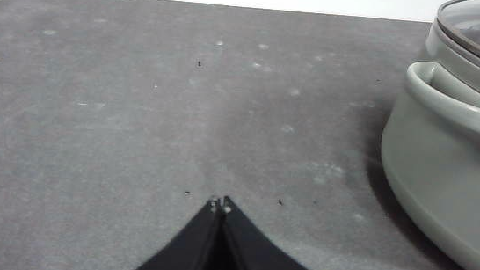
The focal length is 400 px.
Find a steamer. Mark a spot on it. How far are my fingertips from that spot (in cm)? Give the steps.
Where the fingertips would meet: pixel (219, 209), depth ≈ 13.3 cm
Steamer: pixel (446, 155), depth ≈ 24.2 cm
Forward = object depth - fingertip depth = 24.2 - 13.3 = 10.9 cm
Right of the fingertips ≈ 13.7 cm
Down from the fingertips ≈ -1.1 cm
Straight-line distance = √(forward² + right² + down²) = √(10.9² + 13.7² + (-1.1)²) = 17.5 cm
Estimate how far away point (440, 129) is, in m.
0.241
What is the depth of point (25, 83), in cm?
42.9
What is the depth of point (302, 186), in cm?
33.2
